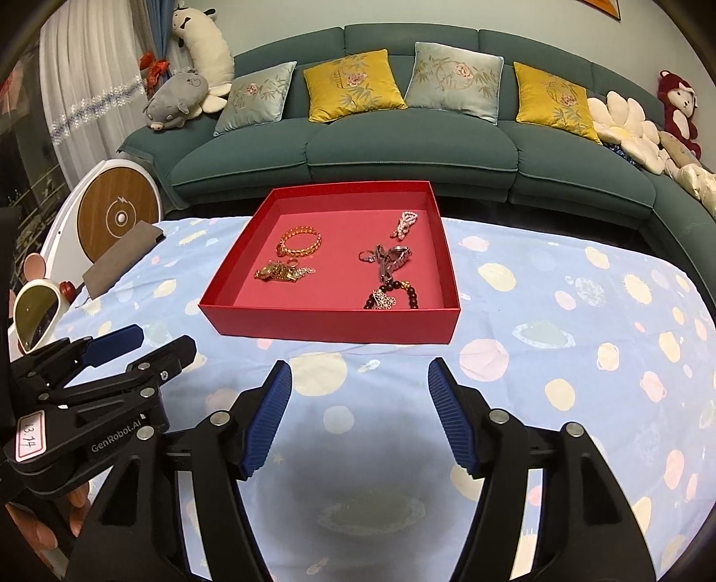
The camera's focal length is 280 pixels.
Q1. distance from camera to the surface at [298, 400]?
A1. 21.6 centimetres

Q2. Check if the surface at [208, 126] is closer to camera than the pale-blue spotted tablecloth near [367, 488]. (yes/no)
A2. No

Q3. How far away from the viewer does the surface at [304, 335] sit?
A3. 24.9 centimetres

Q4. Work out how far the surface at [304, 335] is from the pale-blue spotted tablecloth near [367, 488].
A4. 14.5 centimetres

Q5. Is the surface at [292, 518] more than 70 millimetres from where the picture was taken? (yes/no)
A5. Yes

